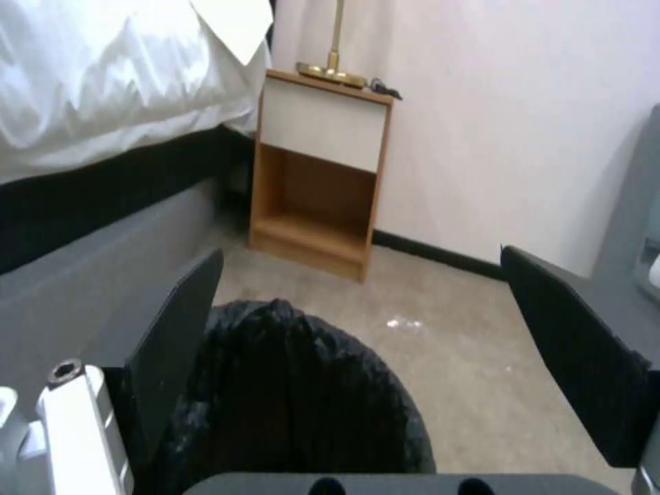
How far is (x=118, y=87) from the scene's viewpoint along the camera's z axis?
20.52 inches

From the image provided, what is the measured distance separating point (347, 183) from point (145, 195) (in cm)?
76.6

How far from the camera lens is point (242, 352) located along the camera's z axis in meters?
0.342

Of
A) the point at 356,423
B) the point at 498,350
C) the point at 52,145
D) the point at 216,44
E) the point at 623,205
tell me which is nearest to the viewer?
the point at 356,423

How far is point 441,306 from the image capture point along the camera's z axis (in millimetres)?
1068

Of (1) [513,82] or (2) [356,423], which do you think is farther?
(1) [513,82]

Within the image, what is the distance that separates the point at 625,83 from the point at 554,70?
220 millimetres

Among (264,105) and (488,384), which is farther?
(264,105)

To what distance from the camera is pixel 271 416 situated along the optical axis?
0.350 metres

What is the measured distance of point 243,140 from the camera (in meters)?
1.173

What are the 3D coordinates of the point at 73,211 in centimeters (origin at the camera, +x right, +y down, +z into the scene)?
(-41.7, -4.7, 54.2)

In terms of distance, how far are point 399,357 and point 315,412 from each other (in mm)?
520

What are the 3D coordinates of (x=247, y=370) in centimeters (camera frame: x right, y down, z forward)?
(-8.5, 9.2, 34.4)

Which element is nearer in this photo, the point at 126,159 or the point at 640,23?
the point at 126,159

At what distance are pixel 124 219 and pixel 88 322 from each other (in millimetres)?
165

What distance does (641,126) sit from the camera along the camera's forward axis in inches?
43.68

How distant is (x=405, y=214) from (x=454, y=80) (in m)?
0.403

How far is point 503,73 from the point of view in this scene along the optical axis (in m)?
1.157

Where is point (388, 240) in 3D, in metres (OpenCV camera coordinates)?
(0.234, -0.031, 1.368)

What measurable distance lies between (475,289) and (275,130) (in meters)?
0.814

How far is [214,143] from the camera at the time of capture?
3.152 feet

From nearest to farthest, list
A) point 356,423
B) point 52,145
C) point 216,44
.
1. point 356,423
2. point 52,145
3. point 216,44

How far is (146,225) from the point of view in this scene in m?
0.719
